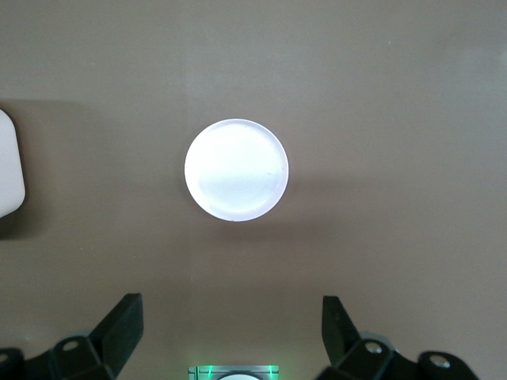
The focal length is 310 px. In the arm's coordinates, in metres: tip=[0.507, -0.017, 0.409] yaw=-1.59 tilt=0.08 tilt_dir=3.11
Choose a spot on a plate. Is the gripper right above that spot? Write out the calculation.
Plate: at (236, 164)
Going straight down, the gripper lands at: (247, 179)
Offset right in the picture ≈ -0.020 m
Offset up in the picture ≈ 0.029 m
Picture right, in the arm's axes = (cos(yaw), sin(yaw)) = (cos(-1.59), sin(-1.59)) = (-0.019, -1.000)
Picture up, in the arm's axes = (-sin(yaw), cos(yaw)) = (1.000, -0.019)
Move = offset right · picture right + offset up · picture up = -0.020 · (-0.019, -1.000) + 0.029 · (1.000, -0.019) = (0.029, 0.019) m
Goal = tip + move = (0.507, -0.017) + (0.029, 0.019) = (0.536, 0.002) m
Length of the move = √(0.029² + 0.019²) = 0.035 m
Lined up (within 0.02 m)? 0.035 ≥ 0.02, so no
